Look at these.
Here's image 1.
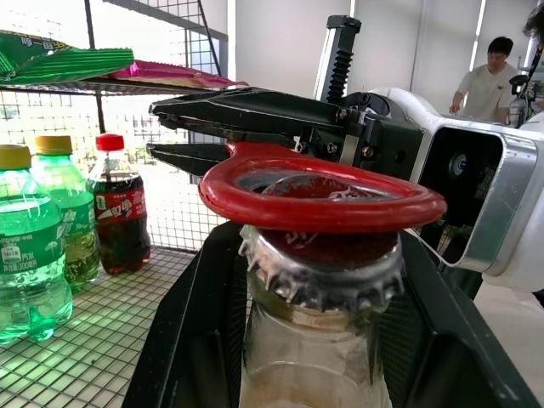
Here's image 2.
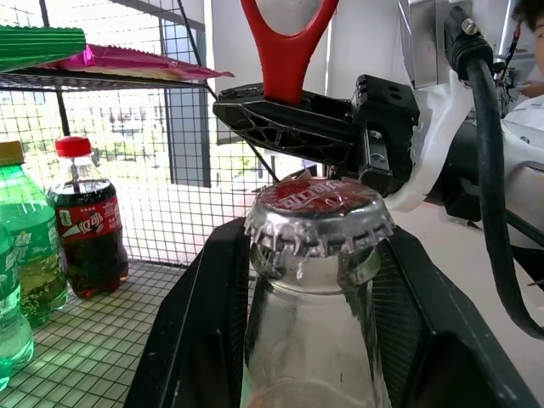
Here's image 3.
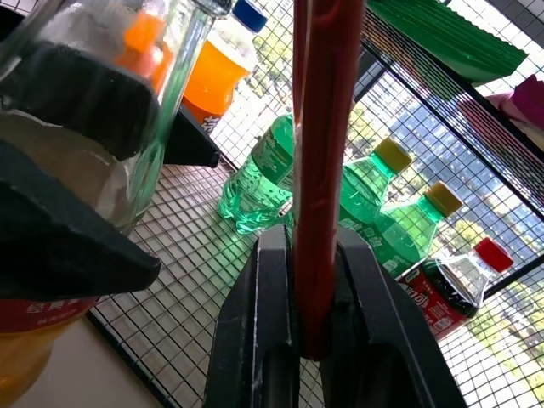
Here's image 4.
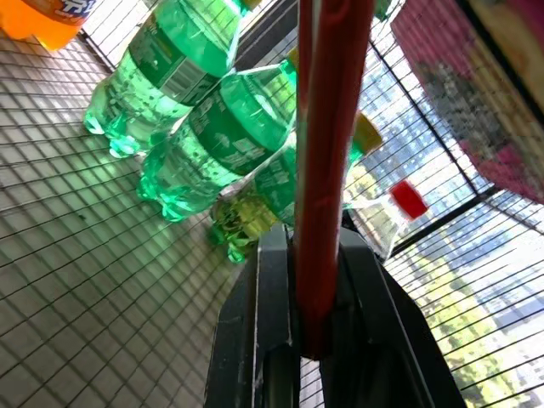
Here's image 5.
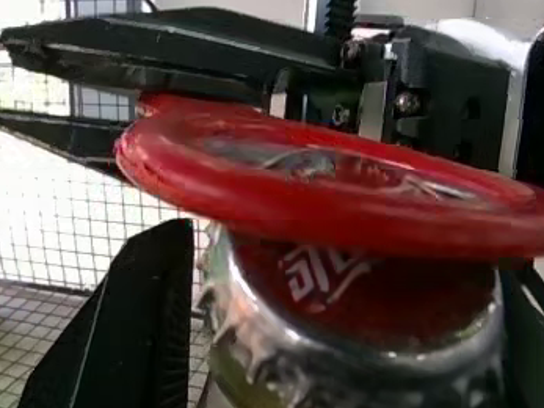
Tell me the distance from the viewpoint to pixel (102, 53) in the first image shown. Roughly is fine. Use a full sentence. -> Relative to the camera, pixel (102, 53) in the first image shown sits at a depth of 18 centimetres.
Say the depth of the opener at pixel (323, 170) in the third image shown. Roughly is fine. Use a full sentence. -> The z-distance from the camera to the opener at pixel (323, 170) in the third image shown is 6 centimetres.
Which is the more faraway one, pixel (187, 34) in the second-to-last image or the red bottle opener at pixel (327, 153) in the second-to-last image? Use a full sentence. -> Depth comparison of pixel (187, 34) in the second-to-last image and the red bottle opener at pixel (327, 153) in the second-to-last image: the farther is pixel (187, 34) in the second-to-last image.
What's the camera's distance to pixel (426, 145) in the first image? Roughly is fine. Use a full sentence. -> The camera sees pixel (426, 145) in the first image at a depth of 12 centimetres.
